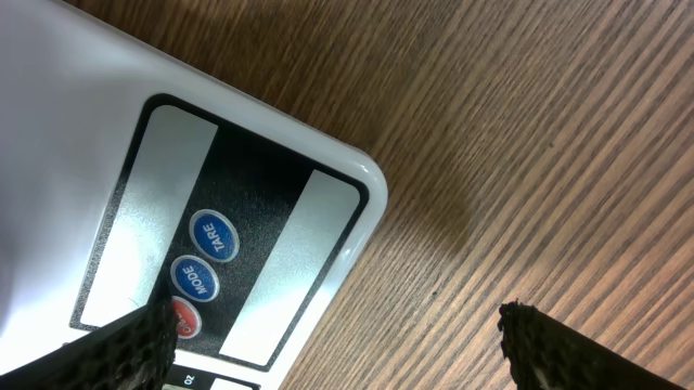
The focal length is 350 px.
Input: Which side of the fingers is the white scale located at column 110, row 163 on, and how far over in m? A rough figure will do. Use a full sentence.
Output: In the left-right direction, the white scale located at column 110, row 163 is displaced from the claw by 0.05 m left.
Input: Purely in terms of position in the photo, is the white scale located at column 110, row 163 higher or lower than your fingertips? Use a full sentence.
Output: In the photo, the white scale located at column 110, row 163 appears higher than the fingertips.
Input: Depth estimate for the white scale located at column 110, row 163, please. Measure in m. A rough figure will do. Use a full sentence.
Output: The camera is separated from the white scale located at column 110, row 163 by 0.08 m.
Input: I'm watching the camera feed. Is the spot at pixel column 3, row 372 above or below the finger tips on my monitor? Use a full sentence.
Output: In the image, the spot at pixel column 3, row 372 is below the finger tips.
